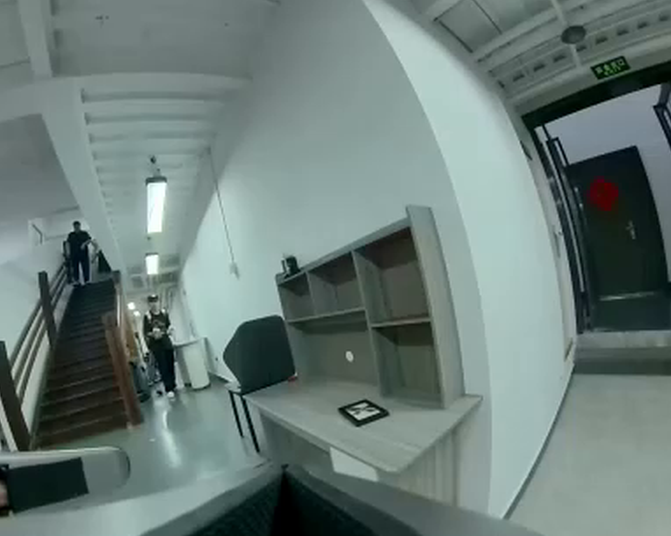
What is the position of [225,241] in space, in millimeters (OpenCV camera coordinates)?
(-1022, -282, 2413)

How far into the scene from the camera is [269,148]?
160.4 centimetres

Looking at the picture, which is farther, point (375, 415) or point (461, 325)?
point (461, 325)

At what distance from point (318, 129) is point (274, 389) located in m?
1.300

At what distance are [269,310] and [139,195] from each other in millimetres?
2347

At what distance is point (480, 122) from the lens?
120.8 cm

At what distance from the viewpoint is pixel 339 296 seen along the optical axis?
1.256 m

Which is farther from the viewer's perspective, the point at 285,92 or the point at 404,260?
the point at 285,92

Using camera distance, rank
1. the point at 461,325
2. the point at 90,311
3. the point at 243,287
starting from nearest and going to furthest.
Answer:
the point at 461,325 < the point at 243,287 < the point at 90,311

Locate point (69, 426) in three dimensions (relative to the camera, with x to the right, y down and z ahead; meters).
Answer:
(-3.069, 1.656, 1.739)

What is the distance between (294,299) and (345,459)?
3.192 ft

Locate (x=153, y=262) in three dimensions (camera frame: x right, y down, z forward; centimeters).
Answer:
(-285.1, -21.6, 367.2)

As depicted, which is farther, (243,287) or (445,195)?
(243,287)

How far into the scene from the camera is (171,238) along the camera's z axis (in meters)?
3.860

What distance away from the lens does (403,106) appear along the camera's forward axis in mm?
899

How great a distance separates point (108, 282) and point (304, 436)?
426.0 cm

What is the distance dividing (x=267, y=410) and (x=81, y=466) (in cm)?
101.4

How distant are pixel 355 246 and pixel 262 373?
947 millimetres

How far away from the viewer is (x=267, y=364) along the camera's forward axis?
4.727 feet

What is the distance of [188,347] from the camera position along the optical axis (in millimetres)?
3281

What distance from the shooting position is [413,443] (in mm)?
557

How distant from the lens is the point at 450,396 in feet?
2.416

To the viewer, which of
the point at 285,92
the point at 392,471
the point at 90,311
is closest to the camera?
the point at 392,471
